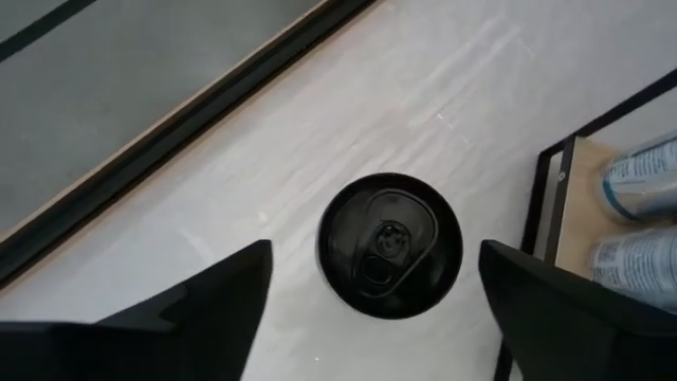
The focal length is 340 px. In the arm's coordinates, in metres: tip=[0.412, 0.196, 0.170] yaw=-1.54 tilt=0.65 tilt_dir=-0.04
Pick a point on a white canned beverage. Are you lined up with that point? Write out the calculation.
White canned beverage: pixel (638, 189)
Going straight down, the gripper lands at: (367, 259)
Offset right in the image: about 0.179 m
Offset up in the image: about 0.050 m
Image right, in the arm's axes = (cos(yaw), sin(yaw)) = (cos(-1.54), sin(-1.54)) = (0.031, -1.000)
Image up, in the arm's axes = (-sin(yaw), cos(yaw)) = (1.000, 0.031)
Move = offset right * image right + offset up * image up = 0.179 * (0.031, -1.000) + 0.050 * (1.000, 0.031) = (0.056, -0.177) m
Goal = tip + move = (0.412, 0.196) + (0.056, -0.177) = (0.468, 0.019) m
Distance to move = sqrt(0.056^2 + (-0.177)^2) = 0.186 m
Lined up (within 0.02 m)? 0.186 >= 0.02, so no
